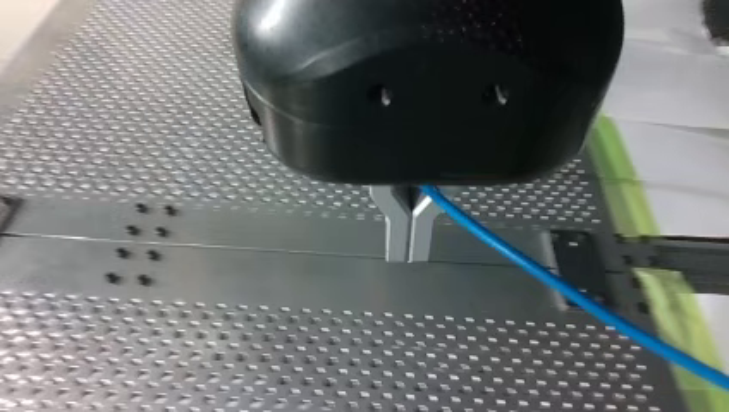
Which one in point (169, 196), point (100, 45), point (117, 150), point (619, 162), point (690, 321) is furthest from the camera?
point (100, 45)

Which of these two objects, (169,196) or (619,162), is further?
(619,162)

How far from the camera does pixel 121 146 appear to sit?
2.056 feet

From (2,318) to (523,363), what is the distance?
0.48m

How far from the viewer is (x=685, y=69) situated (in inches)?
33.15

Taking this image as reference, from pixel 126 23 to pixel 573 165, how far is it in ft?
2.23

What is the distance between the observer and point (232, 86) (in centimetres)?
71.5

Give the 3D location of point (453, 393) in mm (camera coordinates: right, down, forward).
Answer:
(73, 151, 461)

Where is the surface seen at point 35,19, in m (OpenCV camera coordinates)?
(-0.504, -0.305, 0.785)

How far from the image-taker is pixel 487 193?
622mm

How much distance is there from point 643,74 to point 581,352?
52.7 cm

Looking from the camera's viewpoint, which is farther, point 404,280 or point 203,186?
point 203,186

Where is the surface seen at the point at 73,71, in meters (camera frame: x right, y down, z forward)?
(-0.404, -0.205, 0.712)

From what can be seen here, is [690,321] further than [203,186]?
No

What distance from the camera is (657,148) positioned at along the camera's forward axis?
69.7 centimetres

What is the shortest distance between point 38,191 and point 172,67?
257 millimetres

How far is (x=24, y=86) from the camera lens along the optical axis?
26.89 inches

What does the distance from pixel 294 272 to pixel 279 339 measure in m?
0.07

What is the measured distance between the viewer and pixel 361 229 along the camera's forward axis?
57.2 centimetres

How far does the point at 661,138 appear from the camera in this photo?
713mm

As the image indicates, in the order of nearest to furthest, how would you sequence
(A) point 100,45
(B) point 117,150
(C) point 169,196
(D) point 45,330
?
(D) point 45,330
(C) point 169,196
(B) point 117,150
(A) point 100,45

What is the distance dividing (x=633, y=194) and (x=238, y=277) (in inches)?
18.68

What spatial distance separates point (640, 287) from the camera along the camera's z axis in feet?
1.80
